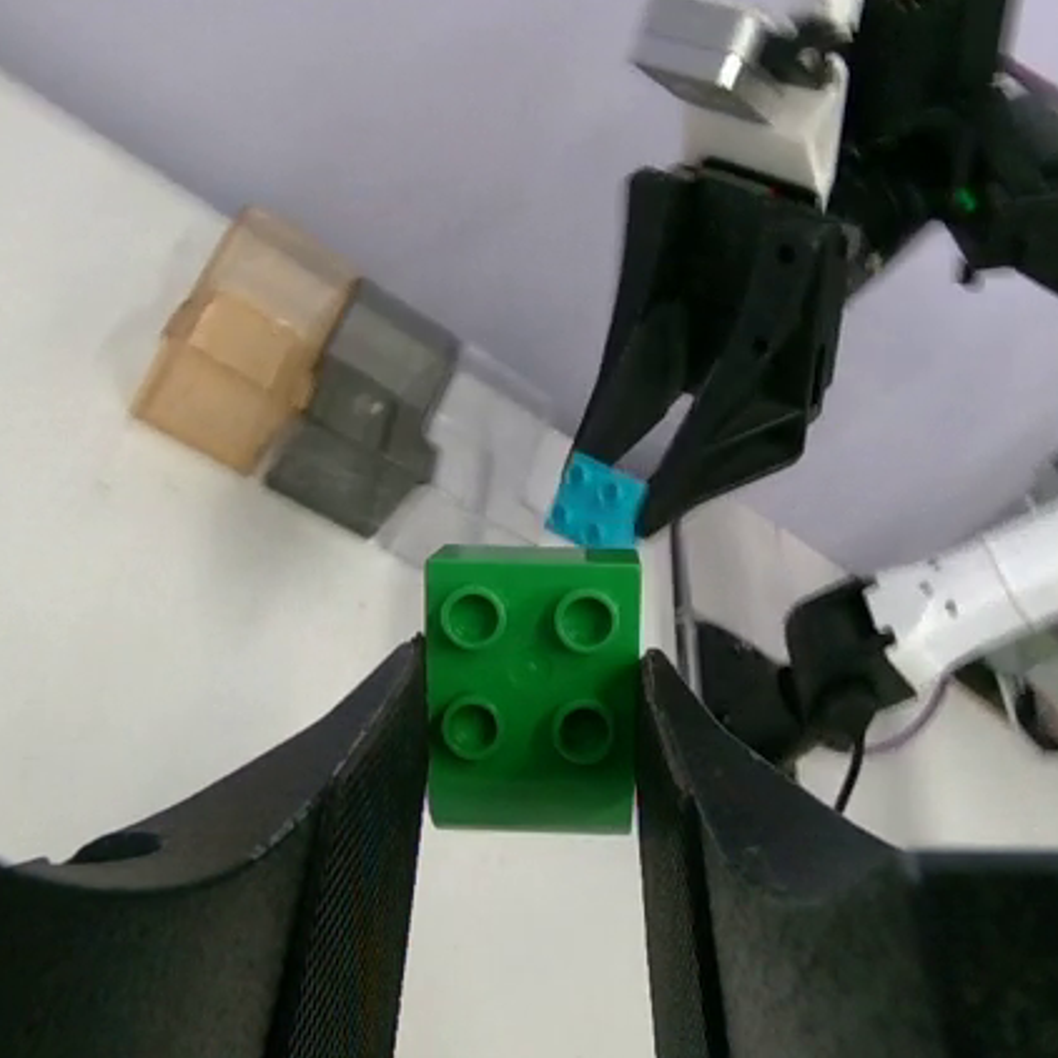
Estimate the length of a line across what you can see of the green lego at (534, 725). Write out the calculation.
True span ~ 4.2 cm
Endpoints: (534, 550), (534, 828)
Span in the image = 828 - 550 = 278 px
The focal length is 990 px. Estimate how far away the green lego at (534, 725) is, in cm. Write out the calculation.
Distance from the camera = focal length * true span / span in the image = 990 * 4.2 / 278 = 15.0 cm
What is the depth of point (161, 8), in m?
0.64
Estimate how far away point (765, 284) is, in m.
0.34
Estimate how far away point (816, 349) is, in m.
0.36
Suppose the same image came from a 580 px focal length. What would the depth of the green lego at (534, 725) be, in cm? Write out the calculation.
Distance from the camera = focal length * true span / span in the image = 580 * 4.2 / 278 = 8.8 cm
